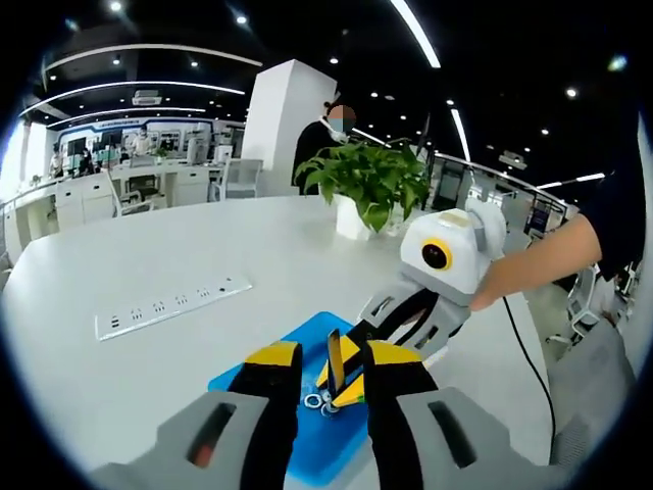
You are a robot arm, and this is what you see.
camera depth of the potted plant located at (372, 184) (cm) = 55
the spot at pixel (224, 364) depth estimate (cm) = 20
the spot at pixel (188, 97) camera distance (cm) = 351
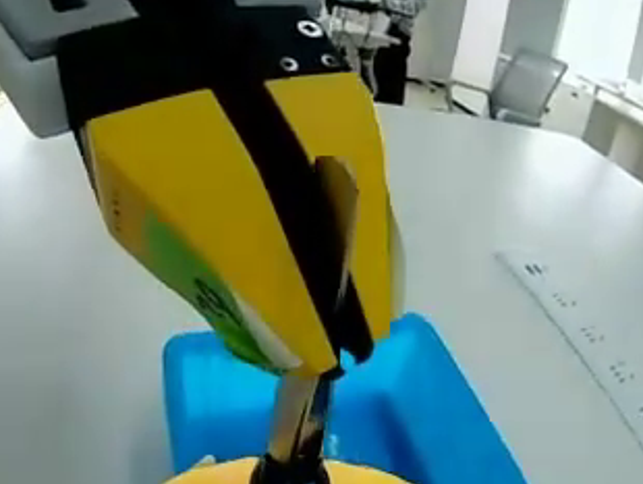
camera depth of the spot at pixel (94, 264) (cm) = 27
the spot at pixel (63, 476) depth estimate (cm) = 15
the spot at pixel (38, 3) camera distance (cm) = 6
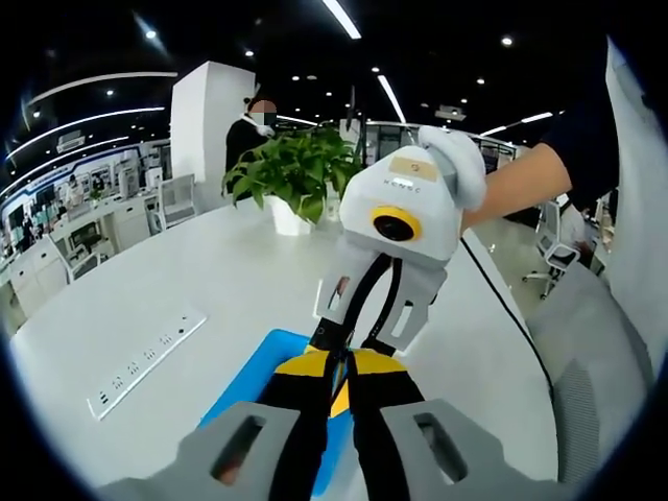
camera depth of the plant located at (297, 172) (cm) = 52
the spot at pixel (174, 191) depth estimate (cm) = 175
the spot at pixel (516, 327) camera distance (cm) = 30
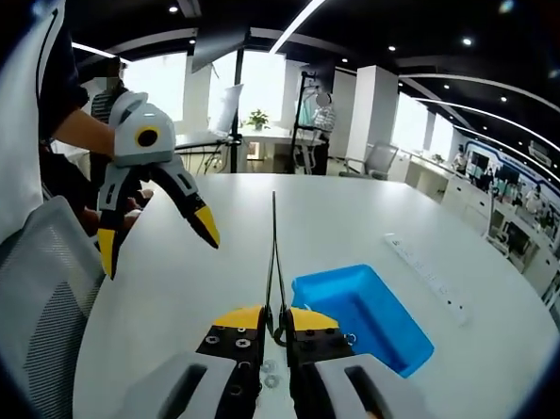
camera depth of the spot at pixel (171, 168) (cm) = 22
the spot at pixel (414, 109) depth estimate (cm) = 391
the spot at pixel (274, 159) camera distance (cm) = 286
